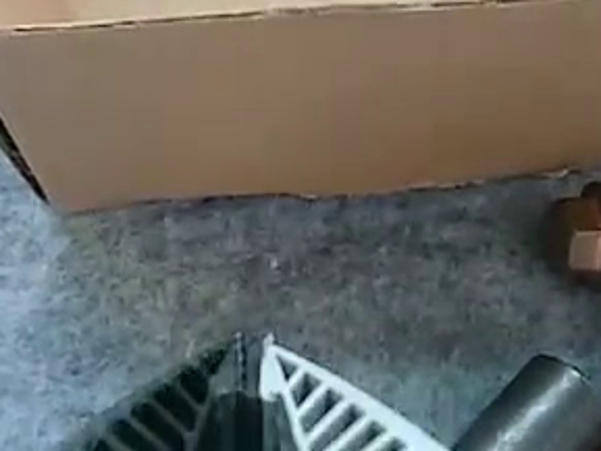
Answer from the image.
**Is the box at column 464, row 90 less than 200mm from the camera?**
yes

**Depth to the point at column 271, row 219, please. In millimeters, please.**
179mm

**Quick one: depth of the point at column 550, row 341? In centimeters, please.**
17.3cm

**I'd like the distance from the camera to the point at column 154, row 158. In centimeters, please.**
15.4cm

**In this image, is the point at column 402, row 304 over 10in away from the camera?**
no

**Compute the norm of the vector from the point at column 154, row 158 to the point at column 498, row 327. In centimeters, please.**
7.0cm

